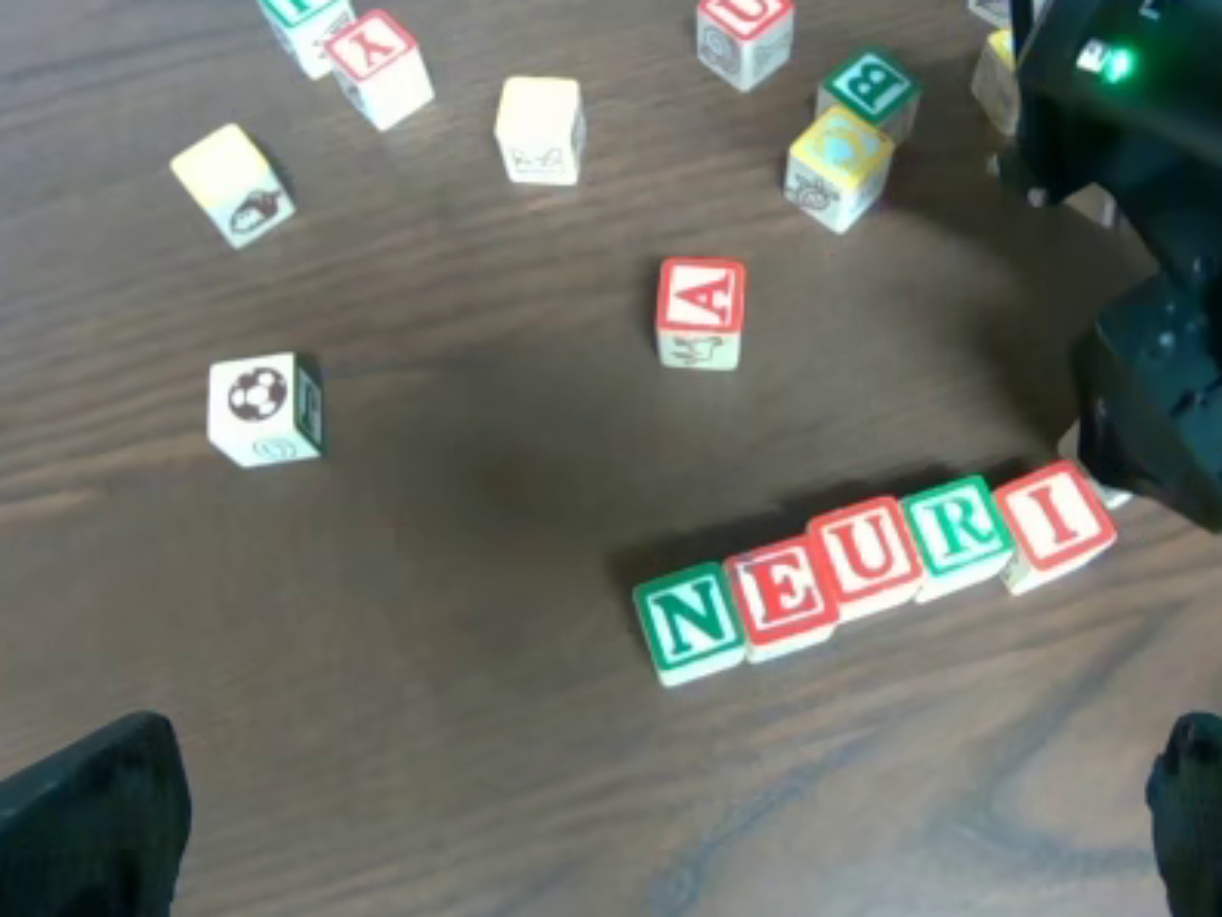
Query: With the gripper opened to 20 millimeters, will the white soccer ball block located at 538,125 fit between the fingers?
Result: No
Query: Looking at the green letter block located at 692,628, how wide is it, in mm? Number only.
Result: 27
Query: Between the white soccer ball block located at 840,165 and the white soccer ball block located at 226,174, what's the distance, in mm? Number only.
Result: 238
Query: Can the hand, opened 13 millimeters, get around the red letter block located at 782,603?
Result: No
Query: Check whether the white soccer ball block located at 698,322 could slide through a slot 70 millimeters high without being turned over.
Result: Yes
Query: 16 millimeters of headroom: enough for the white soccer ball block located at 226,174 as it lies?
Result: No
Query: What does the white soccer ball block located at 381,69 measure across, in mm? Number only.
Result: 36
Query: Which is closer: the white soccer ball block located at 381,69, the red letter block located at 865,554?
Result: red letter block
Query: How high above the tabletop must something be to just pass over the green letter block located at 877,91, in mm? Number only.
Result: 31
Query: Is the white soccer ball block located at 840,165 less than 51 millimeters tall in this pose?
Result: Yes
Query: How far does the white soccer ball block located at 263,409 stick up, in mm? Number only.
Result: 32
